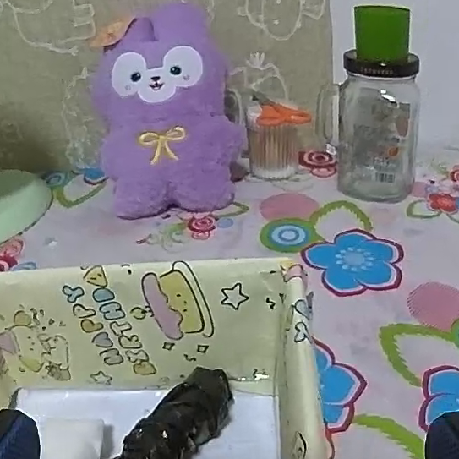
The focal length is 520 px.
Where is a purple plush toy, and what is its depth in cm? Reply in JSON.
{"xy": [172, 143], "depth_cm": 47.6}
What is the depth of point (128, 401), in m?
0.301
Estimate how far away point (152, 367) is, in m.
0.294
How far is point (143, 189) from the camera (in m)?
0.489
